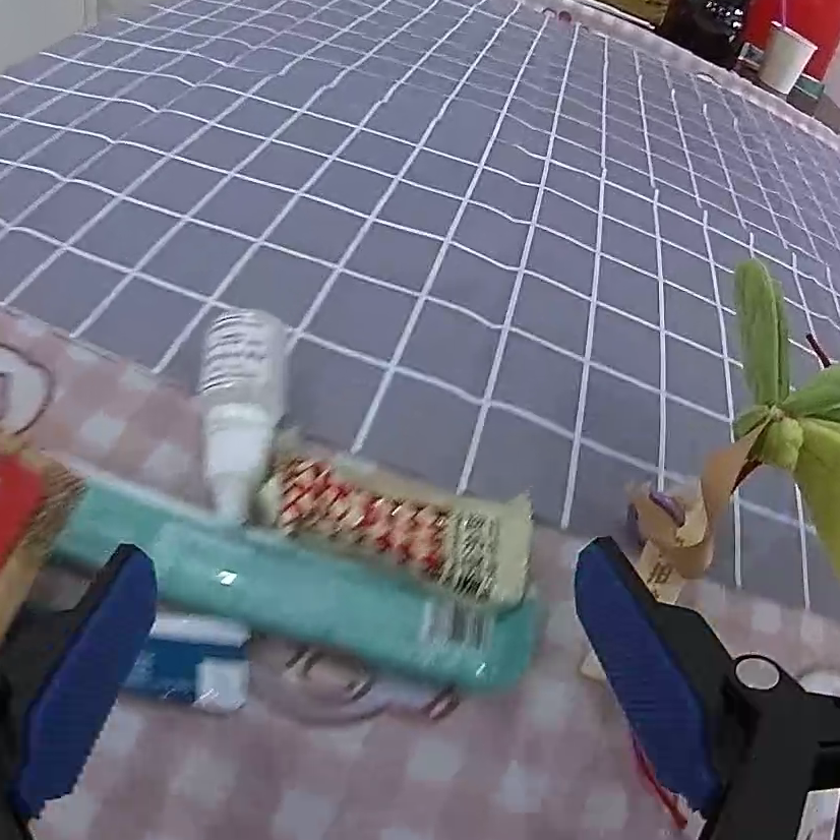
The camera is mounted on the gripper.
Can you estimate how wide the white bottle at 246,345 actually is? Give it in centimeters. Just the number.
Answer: 2.1
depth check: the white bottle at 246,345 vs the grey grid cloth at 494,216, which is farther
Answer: grey grid cloth
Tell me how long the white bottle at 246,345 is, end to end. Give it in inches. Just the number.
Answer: 2.3
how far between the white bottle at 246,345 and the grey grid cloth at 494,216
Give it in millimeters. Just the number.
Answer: 156
